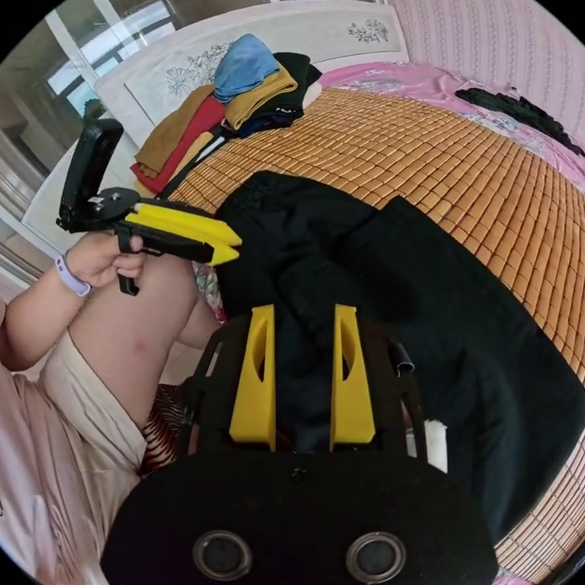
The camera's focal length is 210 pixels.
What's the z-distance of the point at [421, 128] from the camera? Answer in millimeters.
489 mm.
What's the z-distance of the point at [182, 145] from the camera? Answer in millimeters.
624 mm.
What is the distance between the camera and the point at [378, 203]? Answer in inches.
15.3 in.
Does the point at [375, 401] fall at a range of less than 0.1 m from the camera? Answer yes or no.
Yes.
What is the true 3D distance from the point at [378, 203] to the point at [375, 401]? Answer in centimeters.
41.3 cm.
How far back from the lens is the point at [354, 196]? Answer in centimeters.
39.3 cm.
